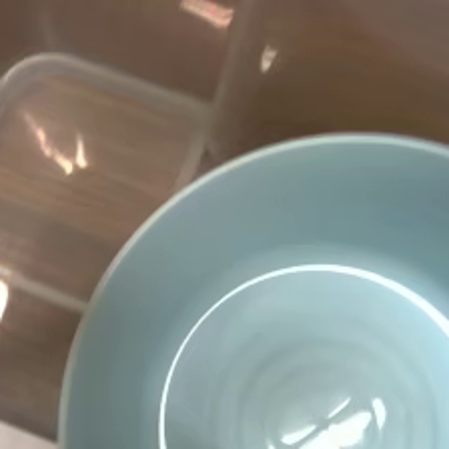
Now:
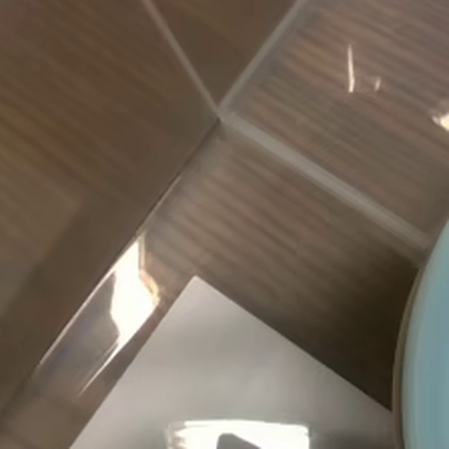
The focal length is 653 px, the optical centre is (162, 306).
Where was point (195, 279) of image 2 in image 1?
out of view
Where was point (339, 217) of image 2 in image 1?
[52, 313]
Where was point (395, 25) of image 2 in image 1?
[64, 139]
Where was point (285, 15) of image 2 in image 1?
out of view
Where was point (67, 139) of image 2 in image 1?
out of view
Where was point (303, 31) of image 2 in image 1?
out of view
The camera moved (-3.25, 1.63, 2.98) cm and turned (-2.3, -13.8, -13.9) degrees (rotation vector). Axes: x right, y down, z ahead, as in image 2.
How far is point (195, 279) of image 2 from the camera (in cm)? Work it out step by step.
Match in image 1: out of view, so can't triangulate
Depth by eye: about 18.4 cm
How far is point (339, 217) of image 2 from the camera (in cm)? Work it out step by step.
Match in image 1: (52, 313)
Lens distortion: small
With the camera's turn undone = (52, 313) rotated by (2.3, 13.8, 13.9) degrees = (214, 280)
Parallax in x = 214 - 339 = -125 px
Pixels from centre = 214 - 162 = 52 px
Depth = (focal length * move right - pixels from centre * move ahead) / parallax = (653 * (-3.25) - 52 * 2.98) / (-125) = (-2122.25 - 154.96) / (-125) = -2277.21 / (-125) = 18.2 cm
